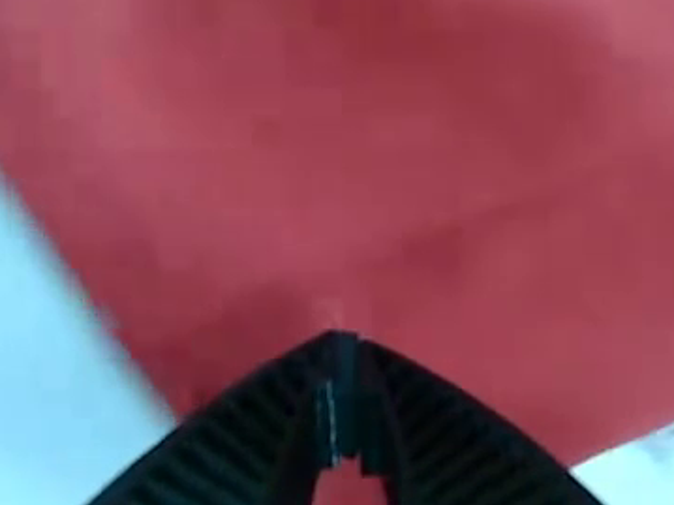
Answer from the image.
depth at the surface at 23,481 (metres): 0.17
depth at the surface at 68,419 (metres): 0.16
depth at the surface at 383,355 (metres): 0.12
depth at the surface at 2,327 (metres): 0.16
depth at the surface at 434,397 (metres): 0.11
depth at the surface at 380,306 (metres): 0.14
